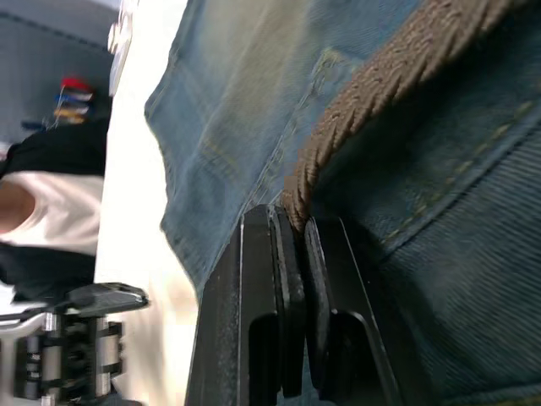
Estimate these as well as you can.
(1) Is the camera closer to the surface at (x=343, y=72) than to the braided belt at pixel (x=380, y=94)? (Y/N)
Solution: N
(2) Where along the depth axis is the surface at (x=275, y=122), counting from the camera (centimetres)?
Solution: Roughly 13.4 centimetres from the viewpoint.
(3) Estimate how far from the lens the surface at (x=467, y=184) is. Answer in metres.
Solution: About 0.069 metres from the camera.
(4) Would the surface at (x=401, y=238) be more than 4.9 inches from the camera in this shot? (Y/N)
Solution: N
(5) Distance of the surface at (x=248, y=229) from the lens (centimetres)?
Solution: The depth is 7.2 centimetres.
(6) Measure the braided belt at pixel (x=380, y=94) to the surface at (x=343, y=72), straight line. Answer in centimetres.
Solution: Somewhere around 3.9 centimetres.
